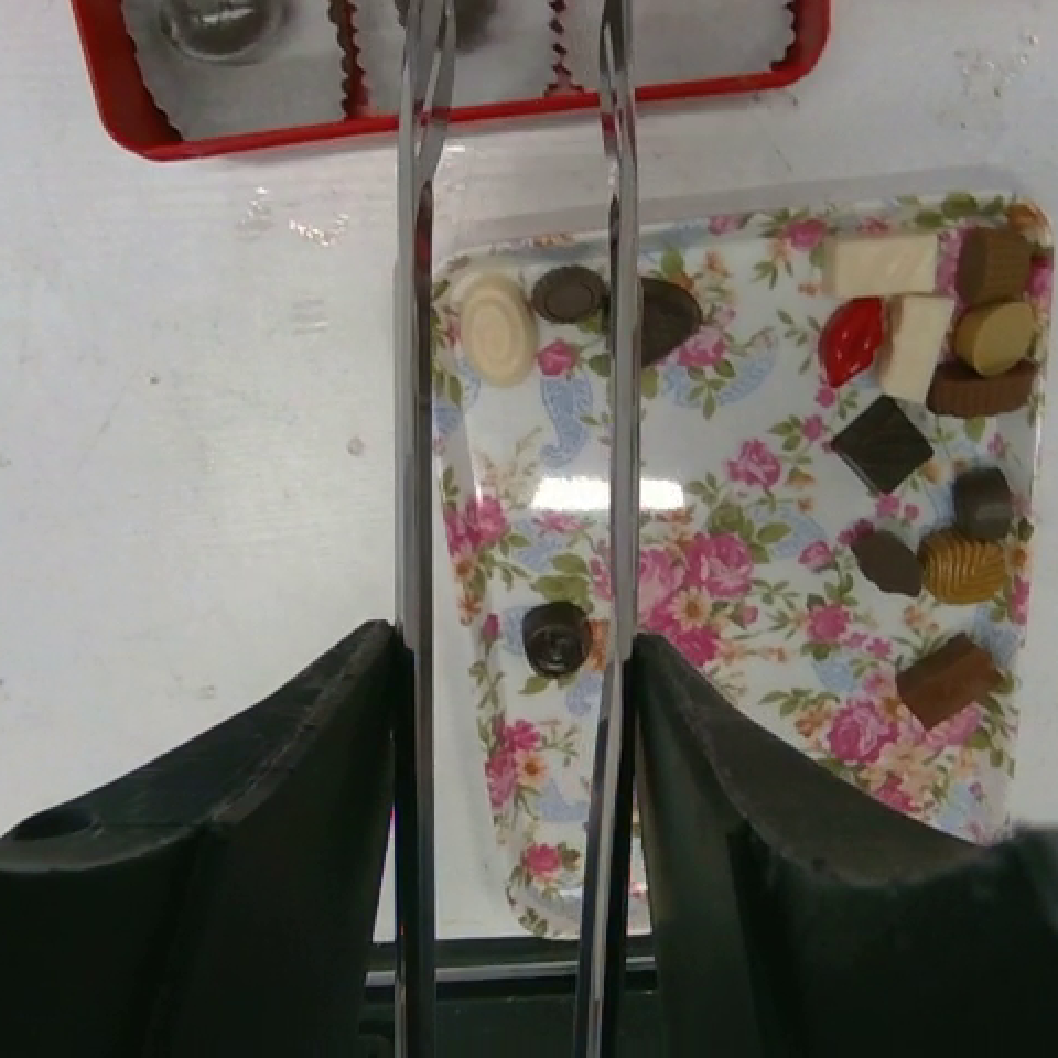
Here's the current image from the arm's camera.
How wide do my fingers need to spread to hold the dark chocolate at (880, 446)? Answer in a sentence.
The real-world width of the dark chocolate at (880, 446) is close to 2.5 centimetres.
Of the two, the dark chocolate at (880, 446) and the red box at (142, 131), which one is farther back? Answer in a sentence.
Comparing the dark chocolate at (880, 446) with the red box at (142, 131), the object at greater depth is the dark chocolate.
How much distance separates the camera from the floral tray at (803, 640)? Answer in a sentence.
The scene depth at the floral tray at (803, 640) is 37.9 centimetres.
